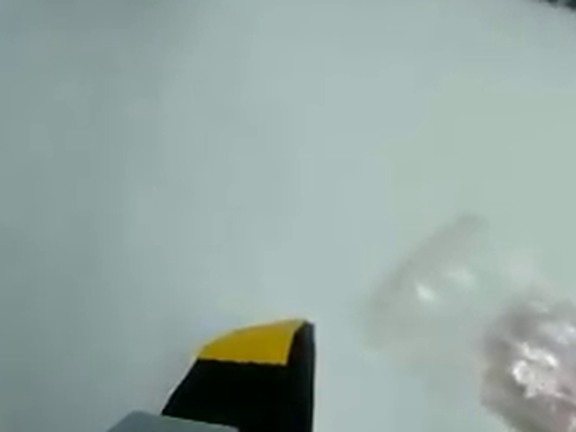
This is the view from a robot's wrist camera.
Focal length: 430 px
Is the spot at (352,328) at less than 7 centimeters from the camera? (yes/no)
No.

From the camera's point of view, is the spot at (480,180) or the spot at (422,338) farther away? Answer in a sentence.
I think the spot at (480,180).

the depth at the spot at (165,132)? No need to be exact. Answer in a sentence.
It's roughly 22 centimeters from the lens.

What is the distance between the spot at (422,338) and the spot at (352,328), measured point to point? No need to be exact. Tell me briefly.
About 3 centimeters apart.

So how far away from us is the spot at (476,385) in this picture? No need to be exact. Tell me briefly.
Depth: 15 centimeters.

How far is the spot at (295,52) from me, looking through this camera? No need to be exact. Tell me briefly.
About 29 centimeters.

What's the range from the camera to the spot at (367,157)? No need to be exact. Tell me briefly.
23 centimeters.

